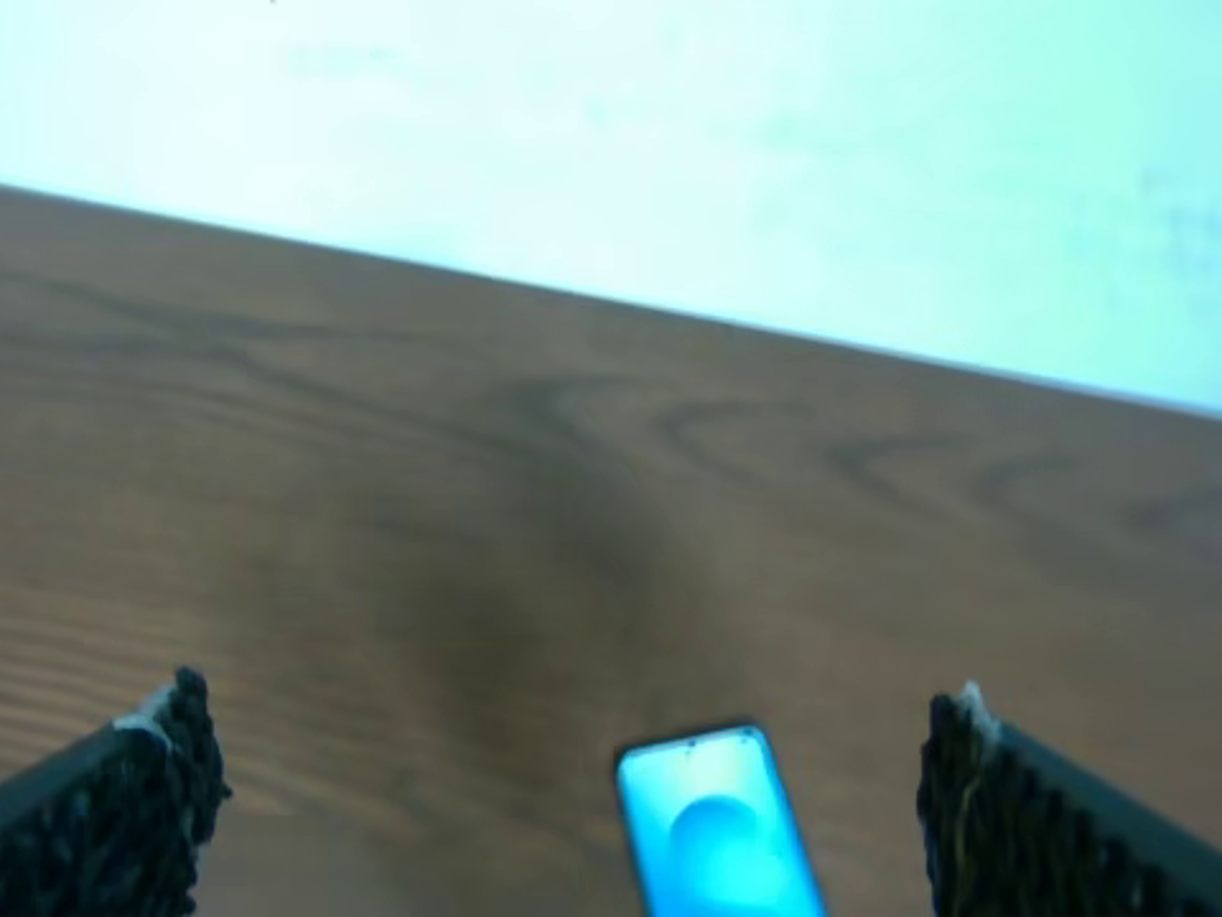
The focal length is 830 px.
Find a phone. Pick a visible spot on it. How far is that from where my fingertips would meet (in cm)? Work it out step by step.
Where the fingertips would meet: at (571, 752), depth ≈ 9.5 cm
Phone: at (716, 849), depth ≈ 36.0 cm
Ahead = object depth − fingertip depth = 36.0 − 9.5 = 26.5 cm
Right of the fingertips ≈ 6.1 cm
Down from the fingertips ≈ 13.7 cm
Straight-line distance = √(ahead² + right² + down²) = √(26.5² + 6.1² + 13.7²) = 30.4 cm
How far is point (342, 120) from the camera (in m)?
0.480
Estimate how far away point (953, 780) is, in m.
0.090
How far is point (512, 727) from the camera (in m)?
0.389
